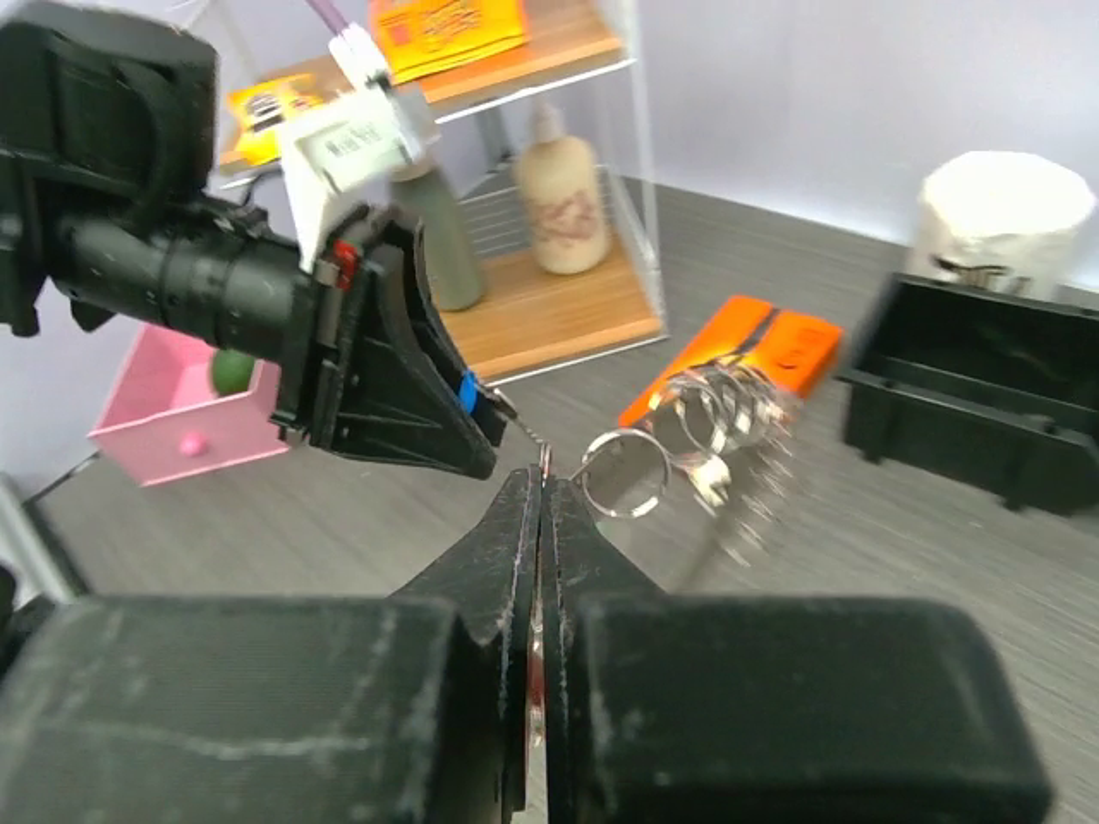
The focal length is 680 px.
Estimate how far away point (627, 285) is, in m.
0.658
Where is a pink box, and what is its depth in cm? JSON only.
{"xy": [165, 428], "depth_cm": 57.7}
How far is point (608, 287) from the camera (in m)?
0.664
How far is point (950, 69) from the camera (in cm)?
53.6
